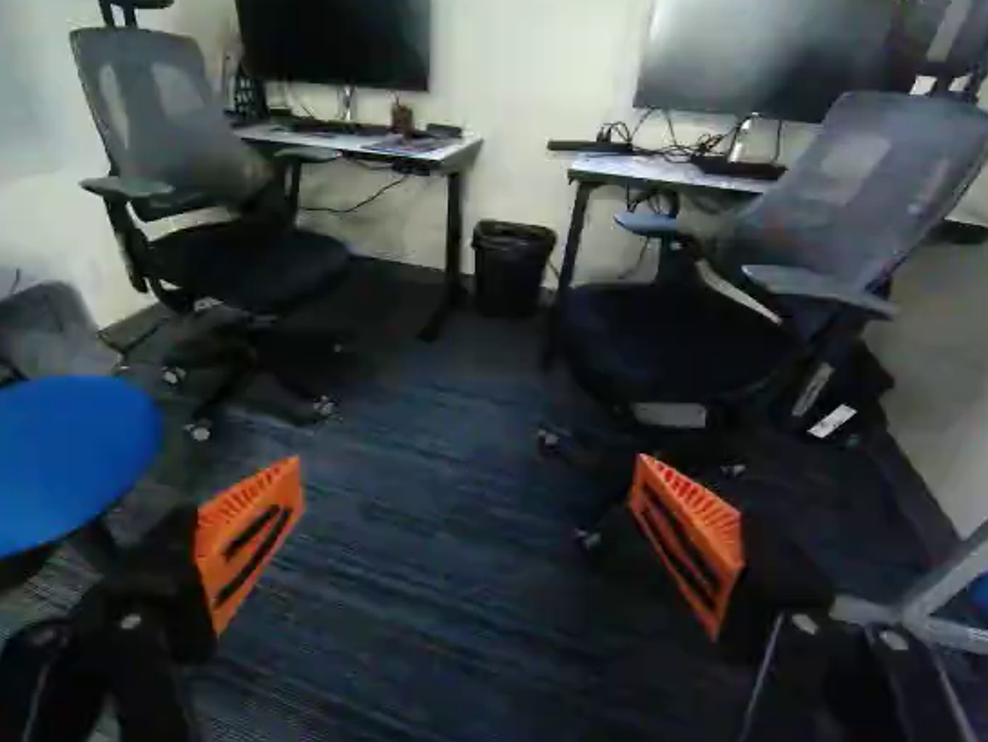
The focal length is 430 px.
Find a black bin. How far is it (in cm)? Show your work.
Location: (512, 271)
Opposite edges: (504, 318), (516, 223)
Apparent size = √((516 − 504)² + (318 − 223)²) = 96 px
Physical size ≈ 46.2 cm
Depth = focal length × physical size ÷ apparent size = 430 × 46.2 ÷ 96 = 206.9 cm
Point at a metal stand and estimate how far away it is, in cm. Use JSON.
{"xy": [943, 579], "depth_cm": 83.4}
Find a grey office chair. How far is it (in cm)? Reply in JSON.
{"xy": [173, 106], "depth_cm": 121.3}
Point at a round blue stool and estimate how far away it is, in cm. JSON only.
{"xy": [24, 467], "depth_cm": 57.1}
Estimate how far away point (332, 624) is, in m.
0.949
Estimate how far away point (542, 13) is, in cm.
166.8
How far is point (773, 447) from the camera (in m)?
1.502
